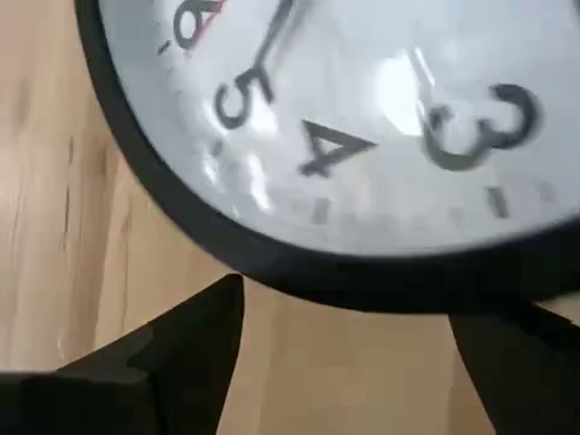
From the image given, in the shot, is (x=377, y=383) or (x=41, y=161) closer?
(x=377, y=383)

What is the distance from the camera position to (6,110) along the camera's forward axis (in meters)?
0.217

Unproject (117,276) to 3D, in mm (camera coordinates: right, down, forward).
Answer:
(-89, 31, 208)

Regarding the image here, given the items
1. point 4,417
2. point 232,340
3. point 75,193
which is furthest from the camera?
point 75,193

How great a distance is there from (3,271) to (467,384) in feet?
0.805

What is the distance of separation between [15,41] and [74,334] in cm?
16.0

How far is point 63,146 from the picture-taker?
0.213m

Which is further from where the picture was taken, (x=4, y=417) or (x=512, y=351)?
(x=512, y=351)

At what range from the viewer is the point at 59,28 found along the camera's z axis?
0.215 m

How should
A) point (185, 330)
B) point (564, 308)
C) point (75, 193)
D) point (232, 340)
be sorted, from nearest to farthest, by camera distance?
1. point (185, 330)
2. point (232, 340)
3. point (564, 308)
4. point (75, 193)

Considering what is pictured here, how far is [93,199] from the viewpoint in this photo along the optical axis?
8.28 inches

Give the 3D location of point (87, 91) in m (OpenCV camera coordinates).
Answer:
(-0.107, -0.067, 0.212)

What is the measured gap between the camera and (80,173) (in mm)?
212

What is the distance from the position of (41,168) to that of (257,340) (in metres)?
0.146

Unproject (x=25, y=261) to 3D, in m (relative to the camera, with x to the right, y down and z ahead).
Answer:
(-0.139, 0.023, 0.213)

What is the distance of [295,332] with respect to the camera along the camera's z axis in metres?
0.195

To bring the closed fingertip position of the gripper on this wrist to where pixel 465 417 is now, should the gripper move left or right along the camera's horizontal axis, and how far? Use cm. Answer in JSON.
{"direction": "right", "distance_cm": 6.9}

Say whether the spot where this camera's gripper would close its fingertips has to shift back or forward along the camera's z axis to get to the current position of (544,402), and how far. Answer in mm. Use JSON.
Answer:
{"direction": "back", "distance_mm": 43}

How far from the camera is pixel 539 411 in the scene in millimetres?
67

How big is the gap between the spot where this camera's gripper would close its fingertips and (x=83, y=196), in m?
0.164

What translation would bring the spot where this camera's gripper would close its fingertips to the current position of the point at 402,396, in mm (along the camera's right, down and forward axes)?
(39, 68, 79)

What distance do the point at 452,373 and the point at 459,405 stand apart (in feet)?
0.051

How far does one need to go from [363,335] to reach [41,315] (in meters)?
0.168

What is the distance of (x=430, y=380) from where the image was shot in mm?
186

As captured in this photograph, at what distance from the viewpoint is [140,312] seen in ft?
0.676

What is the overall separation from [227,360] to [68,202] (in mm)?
163
